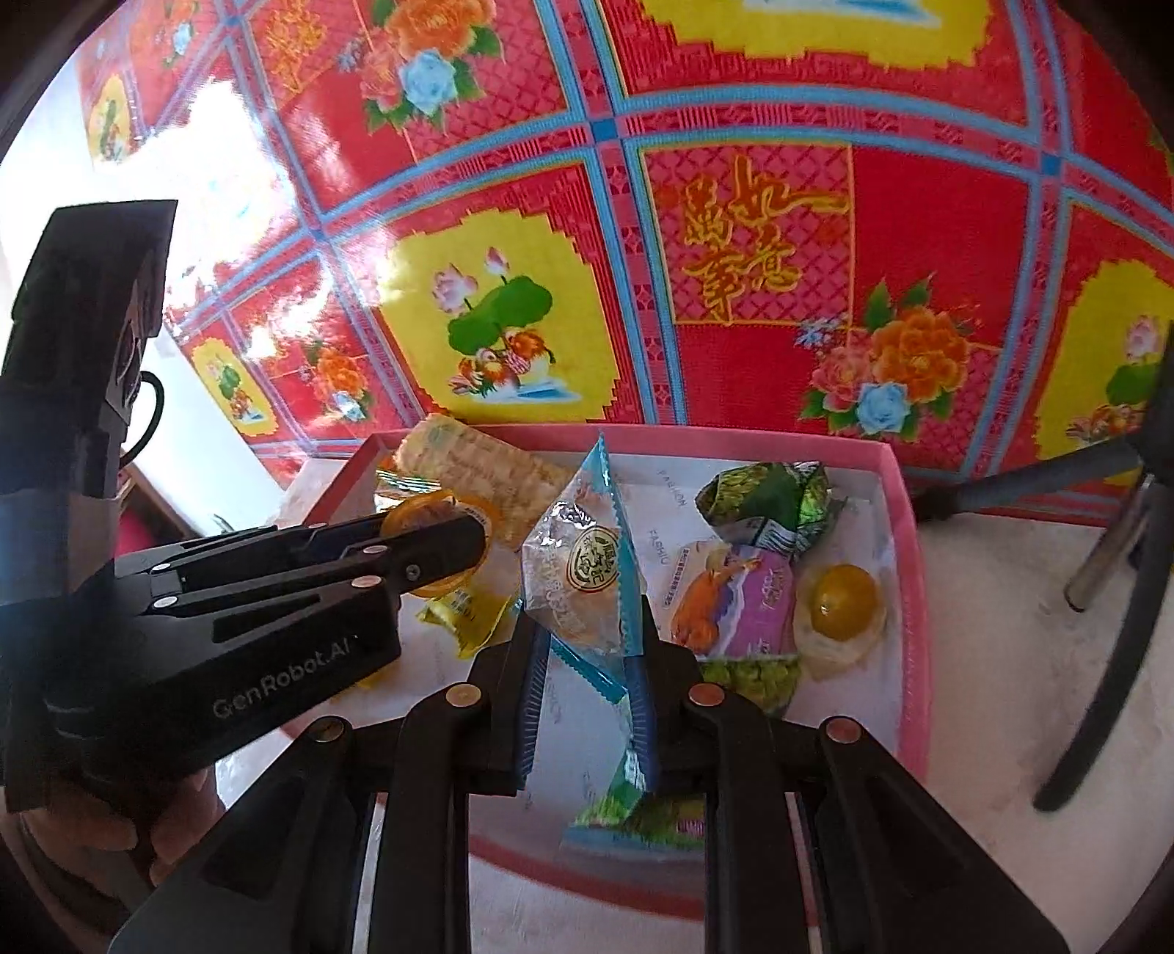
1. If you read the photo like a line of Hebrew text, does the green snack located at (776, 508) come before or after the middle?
before
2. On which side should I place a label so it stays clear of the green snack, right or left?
left
